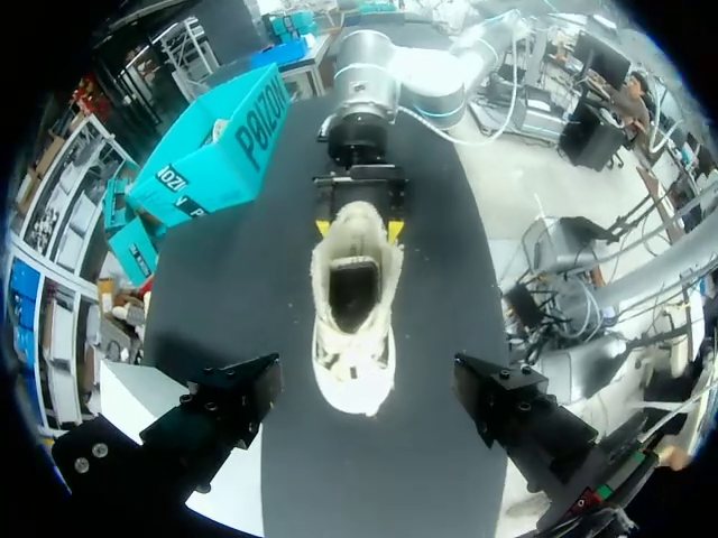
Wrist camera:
Someone wants to drag the shoebox seen at (x=193, y=176) to the sneaker seen at (x=355, y=262). Do they drag it right or left in the picture?
right
If the fingers spread to 50 millimetres, is the sneaker seen at (x=355, y=262) narrow enough for them? Write 1 for yes and 0 for no.
0
On screen, must the sneaker seen at (x=355, y=262) move down or up to reach the shoebox seen at (x=193, y=176)?
up
